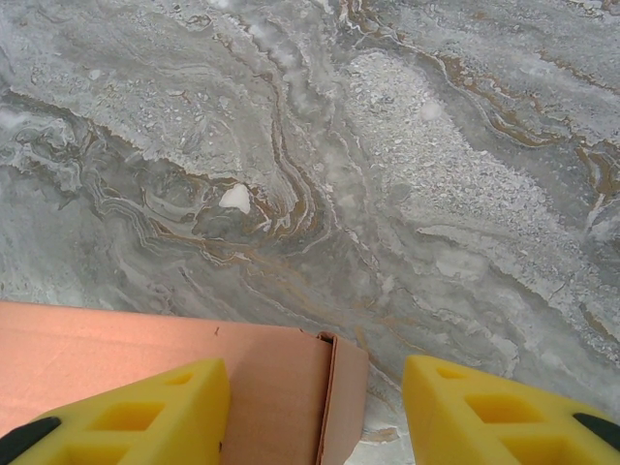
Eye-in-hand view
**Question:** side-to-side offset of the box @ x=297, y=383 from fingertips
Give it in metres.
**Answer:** left 0.004 metres

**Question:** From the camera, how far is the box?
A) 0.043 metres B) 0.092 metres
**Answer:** B

